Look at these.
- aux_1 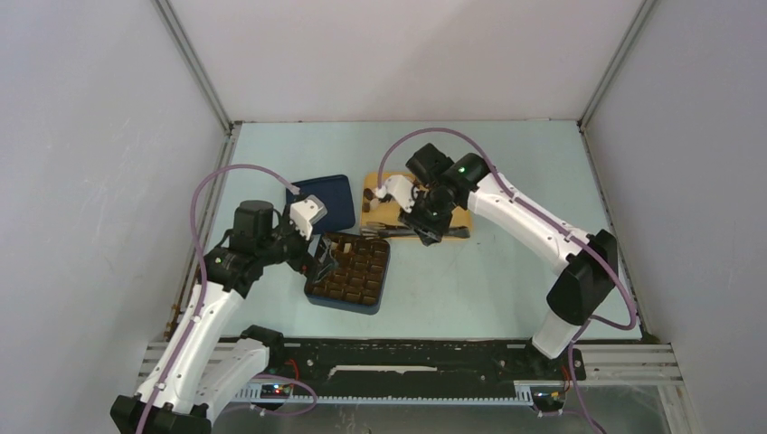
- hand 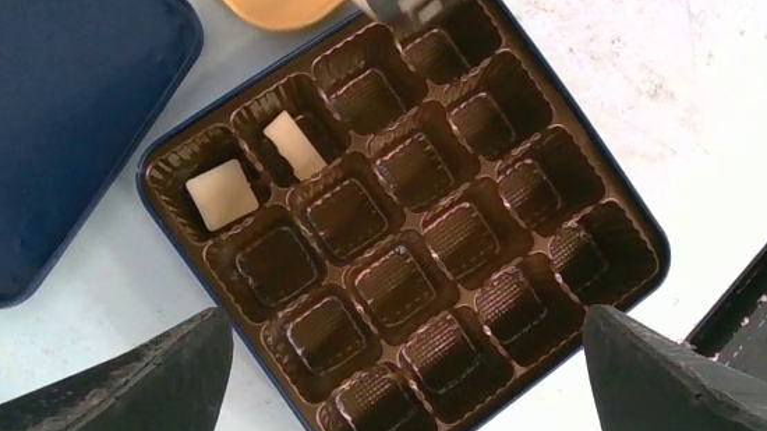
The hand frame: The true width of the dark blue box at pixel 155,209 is 0.184 m.
